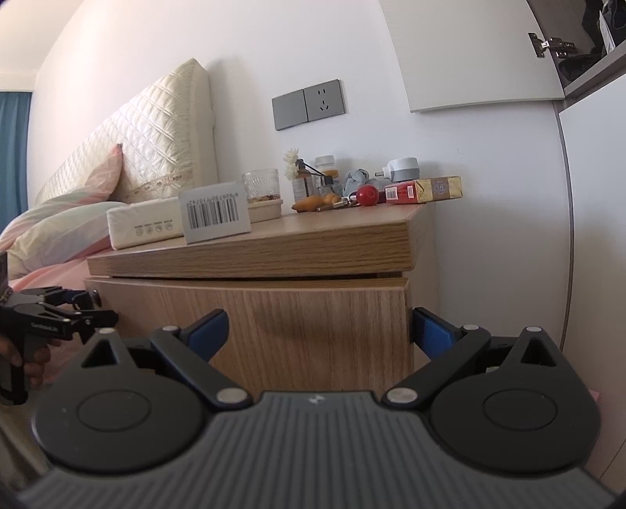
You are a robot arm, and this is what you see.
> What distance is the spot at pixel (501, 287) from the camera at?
52.3 centimetres.
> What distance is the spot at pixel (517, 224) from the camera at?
48.9 centimetres.
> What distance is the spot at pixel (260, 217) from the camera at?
44.1 centimetres.
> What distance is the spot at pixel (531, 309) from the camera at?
50.0 centimetres.
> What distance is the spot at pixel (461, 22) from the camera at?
41.9 centimetres.
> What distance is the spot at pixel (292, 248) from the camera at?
15.8 centimetres.
